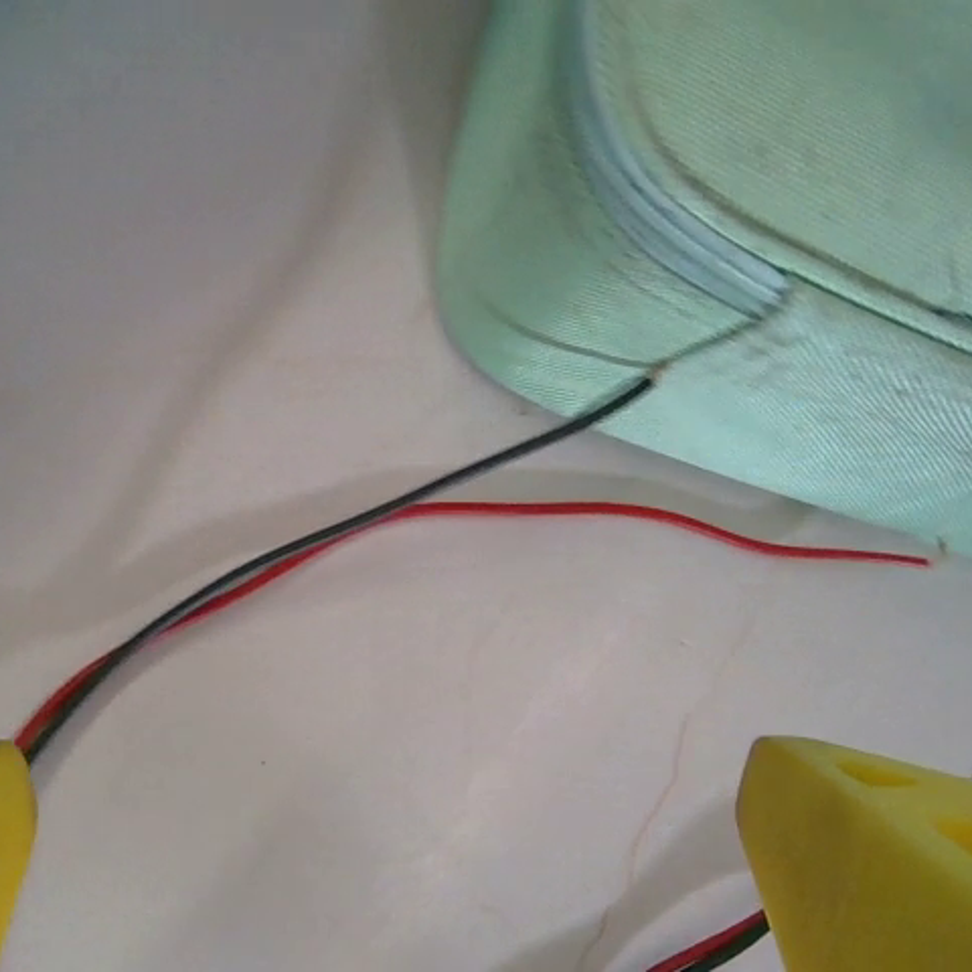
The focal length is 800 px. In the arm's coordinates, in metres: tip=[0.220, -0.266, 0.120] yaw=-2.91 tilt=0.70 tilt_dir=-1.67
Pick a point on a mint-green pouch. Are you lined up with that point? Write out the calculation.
Mint-green pouch: pixel (756, 193)
Spot straight below the gripper: (270, 716)
Gap right in the picture ≈ 0.073 m
Gap up in the picture ≈ 0.094 m
Picture right, in the arm's axes = (cos(yaw), sin(yaw)) = (cos(-2.91), sin(-2.91)) = (-0.973, -0.230)
Picture up, in the arm's axes = (-sin(yaw), cos(yaw)) = (0.230, -0.973)
Move = gap right × picture right + gap up × picture up = 0.073 × (-0.973, -0.230) + 0.094 × (0.230, -0.973) = (-0.049, -0.108) m
New position = tip + move = (0.220, -0.266) + (-0.049, -0.108) = (0.171, -0.374) m
Length of the move = √((-0.049)² + (-0.108)²) = 0.119 m
Lined up (within 0.02 m)? 0.119 ≥ 0.02, so no
